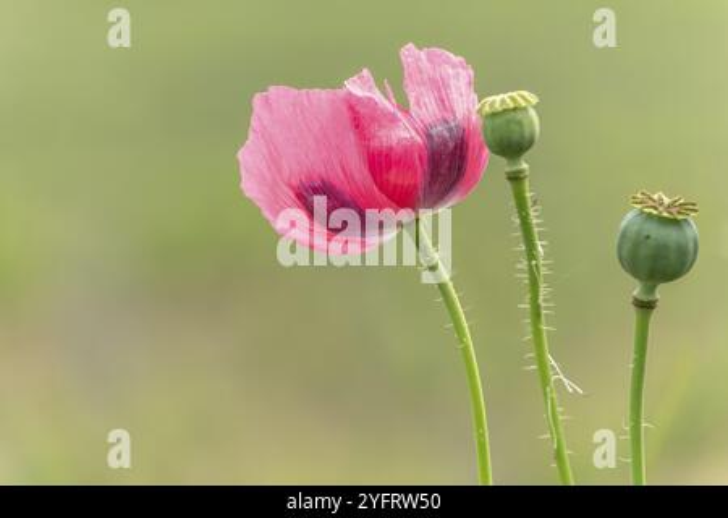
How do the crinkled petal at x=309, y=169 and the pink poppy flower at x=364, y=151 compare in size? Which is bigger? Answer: the pink poppy flower
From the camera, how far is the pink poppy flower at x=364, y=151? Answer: 684 mm
